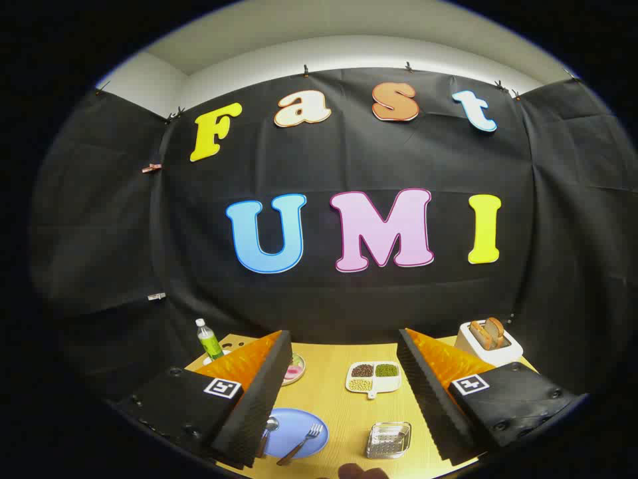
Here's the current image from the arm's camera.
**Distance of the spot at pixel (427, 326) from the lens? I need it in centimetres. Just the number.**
70.7

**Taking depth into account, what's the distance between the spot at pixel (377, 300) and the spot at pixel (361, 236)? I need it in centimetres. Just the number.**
27.1

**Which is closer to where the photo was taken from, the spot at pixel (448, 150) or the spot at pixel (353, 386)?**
spot at pixel (353, 386)

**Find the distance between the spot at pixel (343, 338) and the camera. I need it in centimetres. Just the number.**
76.8

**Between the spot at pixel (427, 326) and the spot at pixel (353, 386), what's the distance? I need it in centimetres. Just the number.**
42.0

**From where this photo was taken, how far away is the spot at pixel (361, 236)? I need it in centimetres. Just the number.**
72.7

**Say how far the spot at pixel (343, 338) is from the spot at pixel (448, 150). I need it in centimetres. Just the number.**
93.7

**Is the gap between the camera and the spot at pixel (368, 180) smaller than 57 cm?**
No

